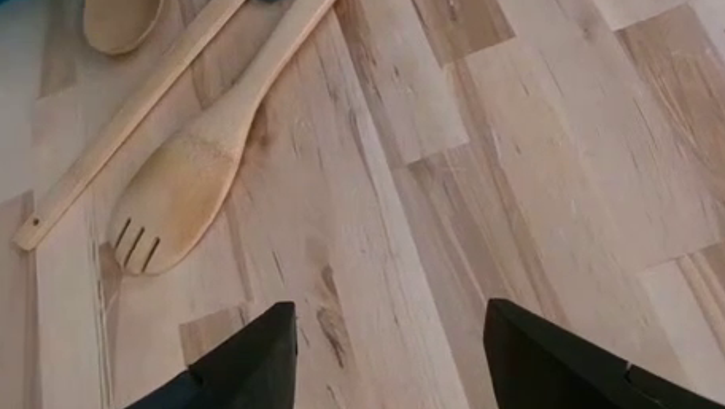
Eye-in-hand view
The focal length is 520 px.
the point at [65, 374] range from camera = 27.6 centimeters
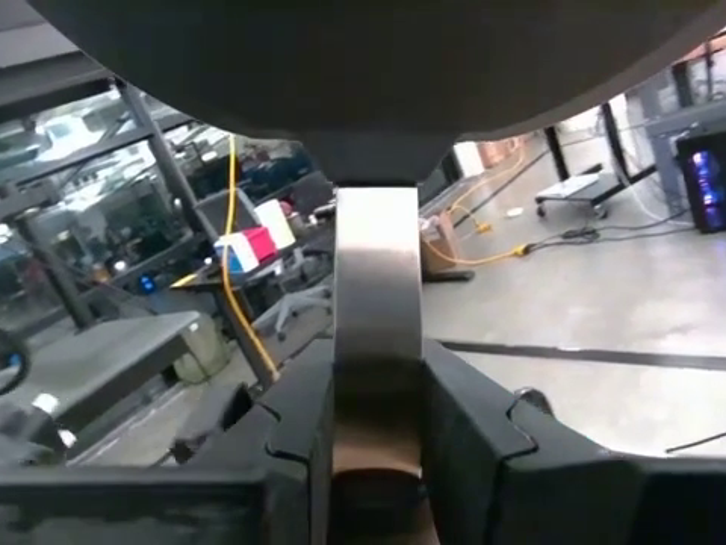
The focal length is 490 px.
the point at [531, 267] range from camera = 293.6 centimeters
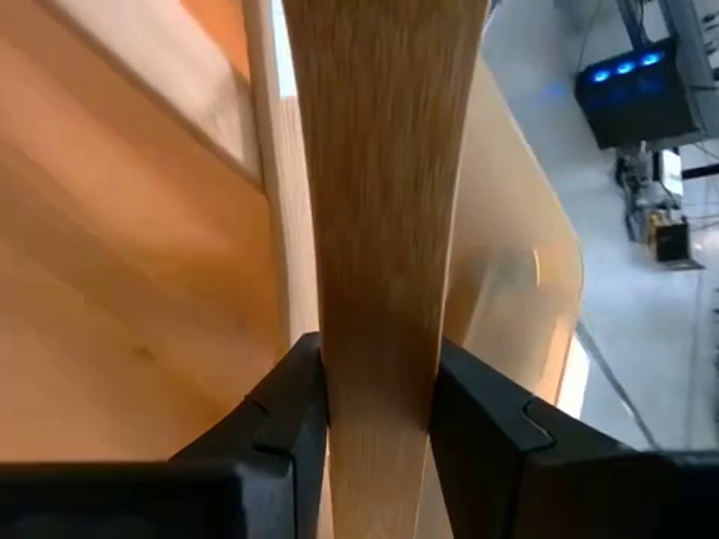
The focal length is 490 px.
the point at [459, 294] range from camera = 25.4 centimeters
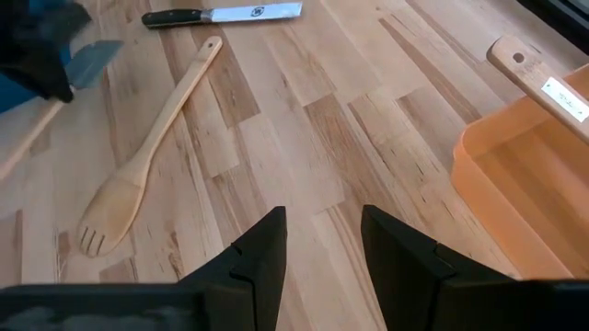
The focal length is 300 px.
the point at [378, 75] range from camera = 33.5 centimeters
